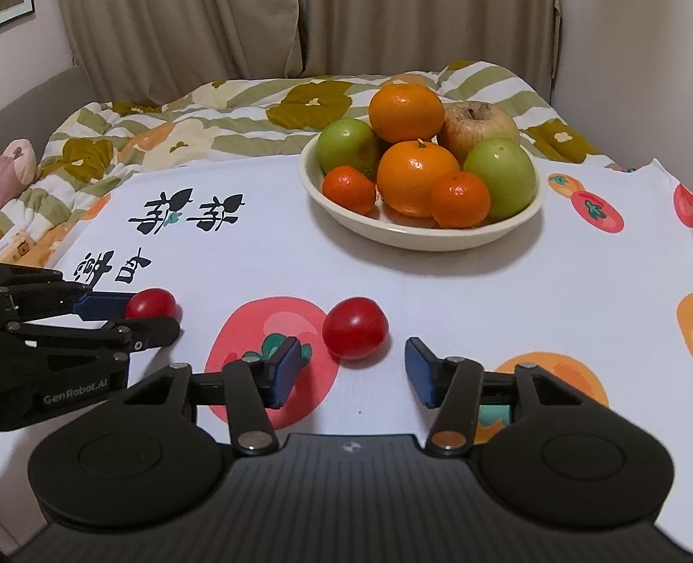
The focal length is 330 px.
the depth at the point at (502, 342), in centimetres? 16.9 centimetres
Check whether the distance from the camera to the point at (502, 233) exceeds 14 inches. No
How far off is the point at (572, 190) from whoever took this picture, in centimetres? 26.0 centimetres
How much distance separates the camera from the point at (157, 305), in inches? 7.0 inches
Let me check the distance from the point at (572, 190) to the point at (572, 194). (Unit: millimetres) 7 millimetres
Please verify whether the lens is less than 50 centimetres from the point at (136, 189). Yes
